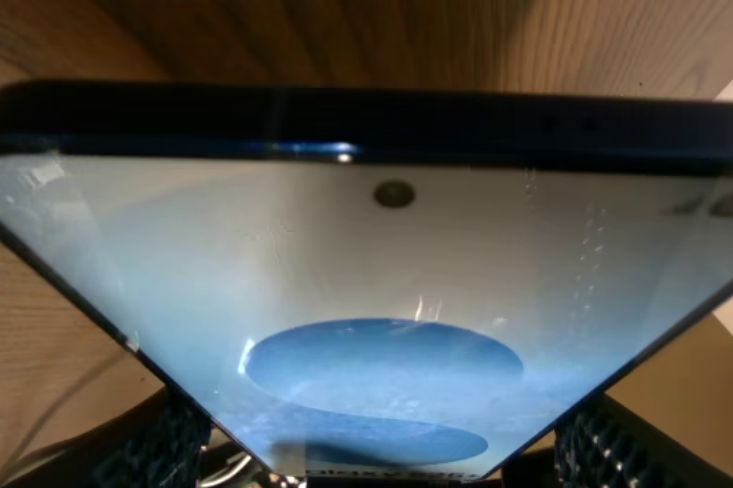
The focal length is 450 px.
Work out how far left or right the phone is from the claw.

Right 0.1 cm.

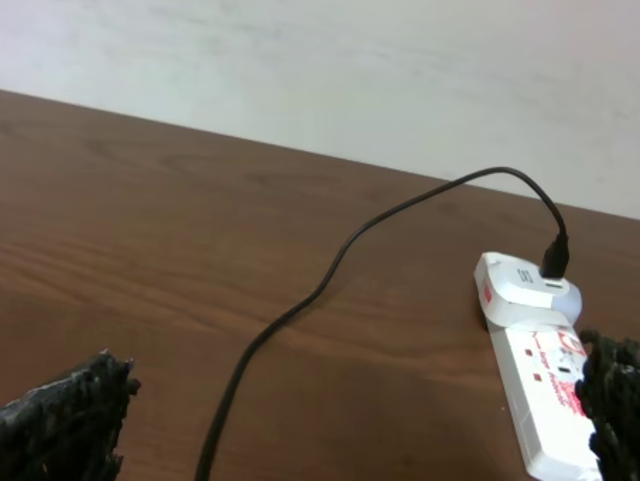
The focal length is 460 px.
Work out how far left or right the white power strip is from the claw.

Right 13.3 cm.

